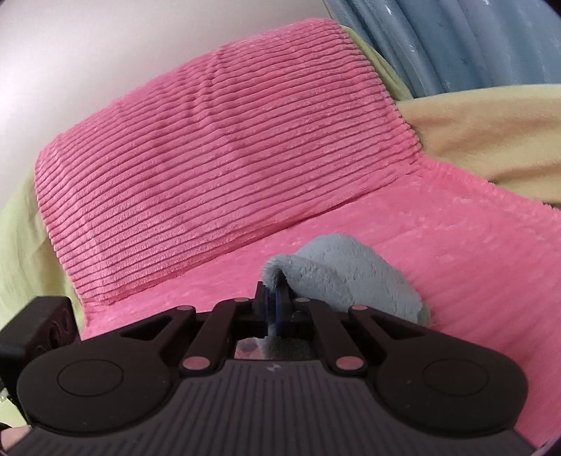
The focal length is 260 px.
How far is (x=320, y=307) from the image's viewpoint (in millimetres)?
96

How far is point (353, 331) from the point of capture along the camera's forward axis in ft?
0.28

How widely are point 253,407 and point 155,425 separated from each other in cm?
2.0

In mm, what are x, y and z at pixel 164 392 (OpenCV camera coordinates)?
(-26, 33, 46)

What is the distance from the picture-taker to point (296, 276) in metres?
0.12

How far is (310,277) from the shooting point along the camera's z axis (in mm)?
119

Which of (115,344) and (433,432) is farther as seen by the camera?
(115,344)

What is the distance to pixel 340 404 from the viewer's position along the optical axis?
0.04 meters

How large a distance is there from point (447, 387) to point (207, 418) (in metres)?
0.05

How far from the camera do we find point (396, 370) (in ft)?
0.18

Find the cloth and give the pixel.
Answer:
(337,277)

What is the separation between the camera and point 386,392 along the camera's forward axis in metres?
0.05

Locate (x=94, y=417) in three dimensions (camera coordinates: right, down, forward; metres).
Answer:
(-0.039, 0.035, 0.033)

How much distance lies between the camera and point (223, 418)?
0.136 feet

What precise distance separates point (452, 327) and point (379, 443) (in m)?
0.20

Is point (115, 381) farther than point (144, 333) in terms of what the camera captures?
No

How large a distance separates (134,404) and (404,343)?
0.07 meters
